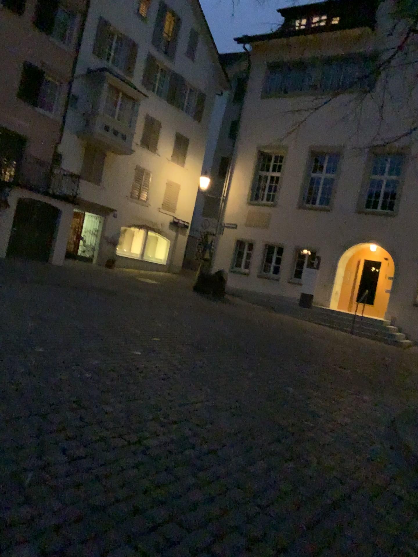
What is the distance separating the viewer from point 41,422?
3.09 meters

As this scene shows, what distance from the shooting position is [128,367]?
492cm

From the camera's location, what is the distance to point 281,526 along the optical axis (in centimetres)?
239

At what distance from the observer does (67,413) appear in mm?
3326

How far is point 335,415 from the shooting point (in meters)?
4.80

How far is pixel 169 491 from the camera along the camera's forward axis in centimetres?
250

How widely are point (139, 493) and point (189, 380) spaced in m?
2.53

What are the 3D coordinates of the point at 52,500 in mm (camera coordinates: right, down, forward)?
(-744, 1088, 2205)

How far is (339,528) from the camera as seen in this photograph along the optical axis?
8.16ft

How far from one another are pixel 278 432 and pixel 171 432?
1.00 metres

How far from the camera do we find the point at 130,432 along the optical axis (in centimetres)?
322

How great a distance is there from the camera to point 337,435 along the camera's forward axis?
4152 mm

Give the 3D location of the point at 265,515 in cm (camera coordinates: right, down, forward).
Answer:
(31, 130, 247)

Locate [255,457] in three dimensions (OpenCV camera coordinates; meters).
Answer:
(0.33, 1.29, 3.24)
